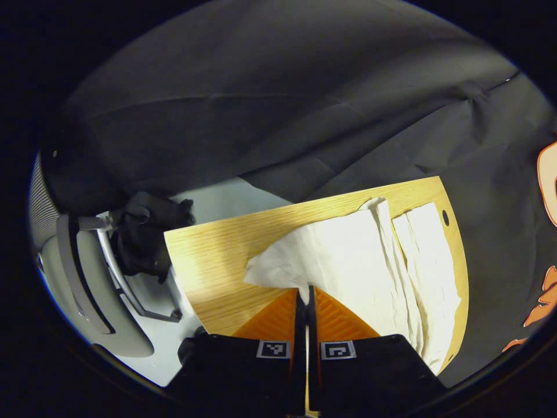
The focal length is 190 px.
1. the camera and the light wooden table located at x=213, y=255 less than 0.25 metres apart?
yes
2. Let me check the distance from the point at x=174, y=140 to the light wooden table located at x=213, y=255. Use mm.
420 millimetres
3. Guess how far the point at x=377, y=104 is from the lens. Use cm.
37.8 centimetres
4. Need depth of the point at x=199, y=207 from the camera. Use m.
0.826 metres
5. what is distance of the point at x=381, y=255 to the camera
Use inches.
8.2 inches
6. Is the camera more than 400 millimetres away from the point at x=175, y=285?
yes
